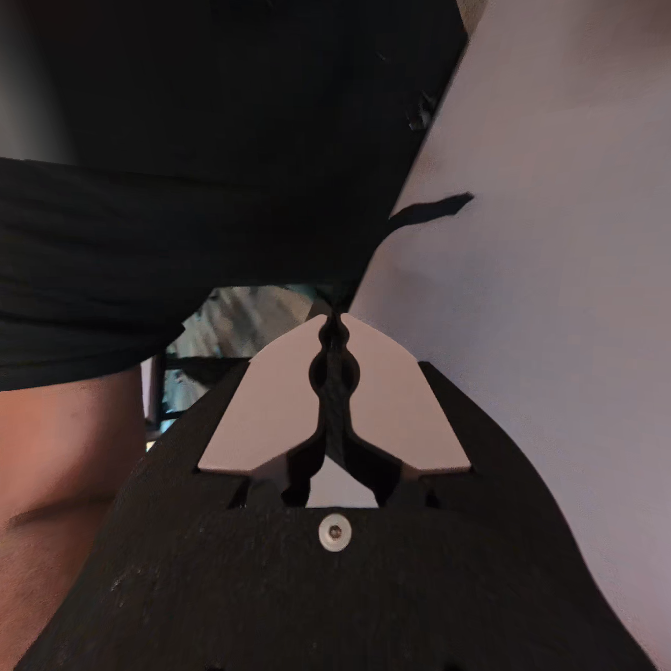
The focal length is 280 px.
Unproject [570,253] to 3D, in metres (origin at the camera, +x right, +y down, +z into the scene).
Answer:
(0.149, -0.052, 0.178)

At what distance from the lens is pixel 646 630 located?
0.481 ft

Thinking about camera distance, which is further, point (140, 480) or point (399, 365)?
point (399, 365)

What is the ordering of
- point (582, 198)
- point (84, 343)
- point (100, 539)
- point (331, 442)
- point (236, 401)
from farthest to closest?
point (331, 442) → point (84, 343) → point (582, 198) → point (236, 401) → point (100, 539)

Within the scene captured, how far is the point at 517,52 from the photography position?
0.208m

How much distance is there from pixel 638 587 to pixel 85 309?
377 mm

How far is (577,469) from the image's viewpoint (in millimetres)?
170

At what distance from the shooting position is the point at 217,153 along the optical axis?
7.91 inches

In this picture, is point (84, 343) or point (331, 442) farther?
point (331, 442)

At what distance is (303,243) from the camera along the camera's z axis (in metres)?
0.279

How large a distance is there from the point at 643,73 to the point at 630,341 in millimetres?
151

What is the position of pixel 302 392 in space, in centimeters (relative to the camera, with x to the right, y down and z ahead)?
(-1.0, 1.7, 8.4)

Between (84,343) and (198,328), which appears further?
(198,328)

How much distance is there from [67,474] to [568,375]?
348 mm

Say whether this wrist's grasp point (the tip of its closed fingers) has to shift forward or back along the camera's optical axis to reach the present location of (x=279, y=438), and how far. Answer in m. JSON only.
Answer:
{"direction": "back", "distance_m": 0.074}

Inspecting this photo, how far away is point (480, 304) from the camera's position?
0.218m

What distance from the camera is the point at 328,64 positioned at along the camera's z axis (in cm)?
20.6

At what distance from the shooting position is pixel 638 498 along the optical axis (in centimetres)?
15.1

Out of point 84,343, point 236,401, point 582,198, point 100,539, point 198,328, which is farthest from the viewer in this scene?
point 198,328

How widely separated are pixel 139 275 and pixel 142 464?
199mm

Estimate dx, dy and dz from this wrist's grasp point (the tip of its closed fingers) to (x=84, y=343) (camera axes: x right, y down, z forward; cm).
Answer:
(-18.3, 1.4, 6.1)

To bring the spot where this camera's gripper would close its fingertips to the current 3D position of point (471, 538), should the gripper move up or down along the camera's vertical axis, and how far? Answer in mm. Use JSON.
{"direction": "down", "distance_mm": 44}

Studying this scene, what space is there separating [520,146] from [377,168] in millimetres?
114

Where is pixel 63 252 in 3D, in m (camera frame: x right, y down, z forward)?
(-0.177, -0.054, 0.183)

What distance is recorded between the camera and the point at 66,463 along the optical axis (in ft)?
0.667

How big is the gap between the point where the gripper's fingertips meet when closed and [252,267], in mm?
160

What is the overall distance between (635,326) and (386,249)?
0.647ft
